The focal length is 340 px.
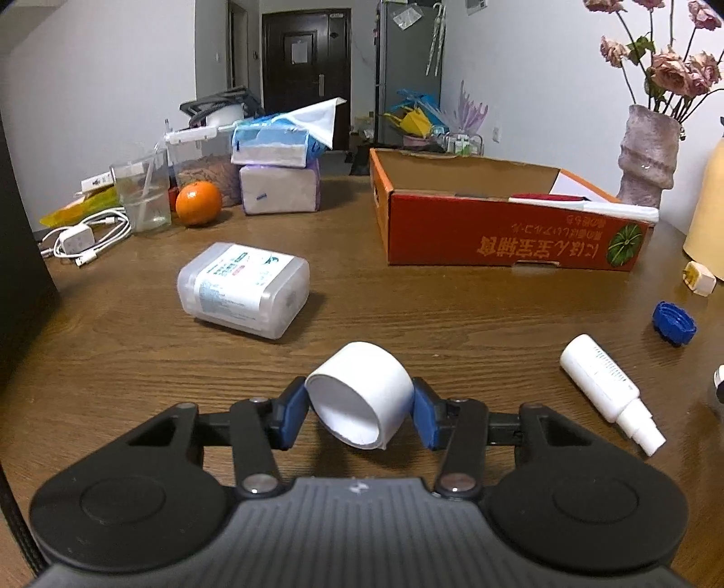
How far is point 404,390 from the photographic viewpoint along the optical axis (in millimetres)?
133

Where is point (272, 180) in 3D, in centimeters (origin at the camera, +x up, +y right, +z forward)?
(15.4, -11.1, 39.9)

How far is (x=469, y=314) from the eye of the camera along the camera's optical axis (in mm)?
258

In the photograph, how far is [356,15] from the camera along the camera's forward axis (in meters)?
3.229

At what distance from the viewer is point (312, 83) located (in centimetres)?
381.4

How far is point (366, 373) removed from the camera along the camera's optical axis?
5.07 inches

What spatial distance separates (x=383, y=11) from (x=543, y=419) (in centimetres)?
317.1

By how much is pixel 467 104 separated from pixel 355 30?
268.9 cm

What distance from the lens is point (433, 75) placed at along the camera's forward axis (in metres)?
2.438

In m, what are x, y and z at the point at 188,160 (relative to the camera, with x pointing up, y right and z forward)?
(0.203, -0.246, 0.410)

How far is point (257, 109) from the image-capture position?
1.430 feet

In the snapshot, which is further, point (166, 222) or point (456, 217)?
point (166, 222)

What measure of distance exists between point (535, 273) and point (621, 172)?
902 millimetres

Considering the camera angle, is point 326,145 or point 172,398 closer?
point 172,398

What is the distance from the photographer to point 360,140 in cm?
400.7

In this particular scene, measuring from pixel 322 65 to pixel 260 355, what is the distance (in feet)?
15.449
